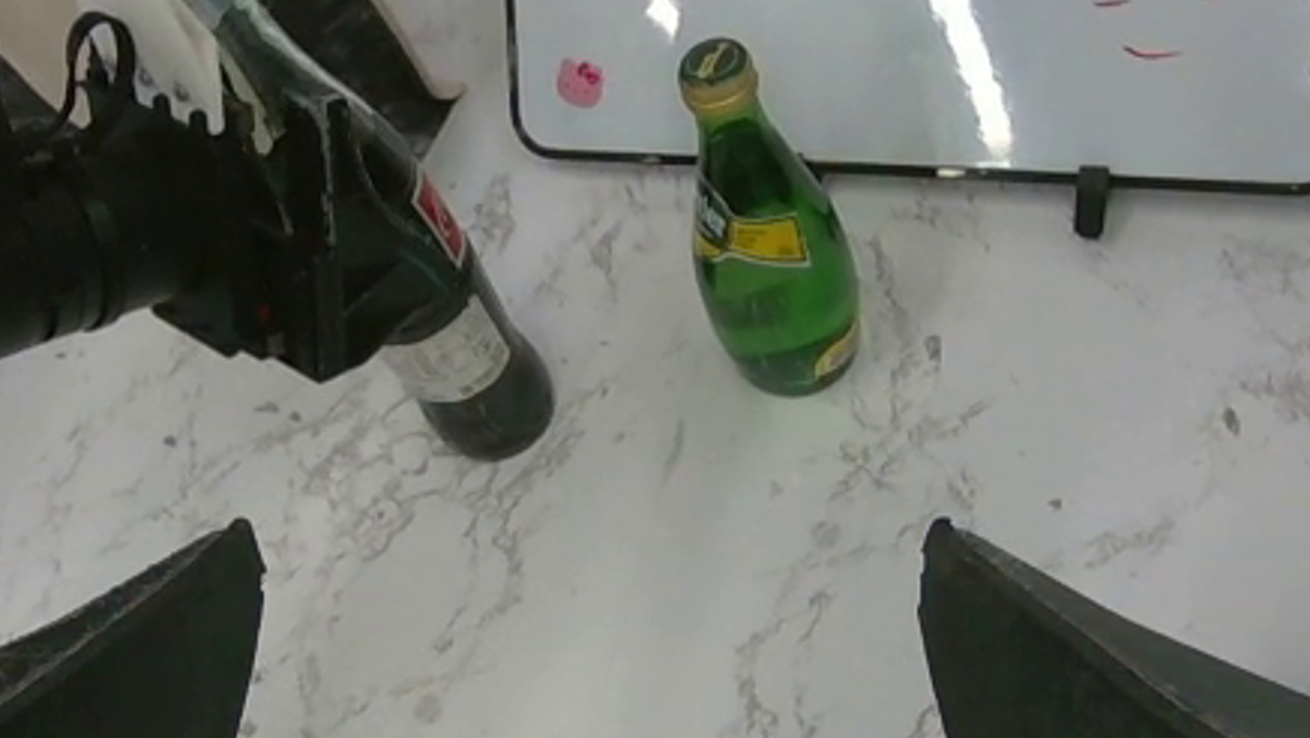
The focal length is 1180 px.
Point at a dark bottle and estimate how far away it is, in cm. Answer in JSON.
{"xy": [421, 301], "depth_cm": 46.6}
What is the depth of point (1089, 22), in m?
0.522
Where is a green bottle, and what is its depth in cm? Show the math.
Pixel: (768, 241)
Edge pixels: (692, 238), (826, 194)
Size in pixels = sqrt((826 - 692)^2 + (238 - 194)^2) = 141 px
Physical size: about 5.7 cm
Depth = focal length * physical size / size in pixels = 1180 * 5.7 / 141 = 47.7 cm
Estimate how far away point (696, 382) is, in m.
0.578
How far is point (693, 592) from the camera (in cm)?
51.9
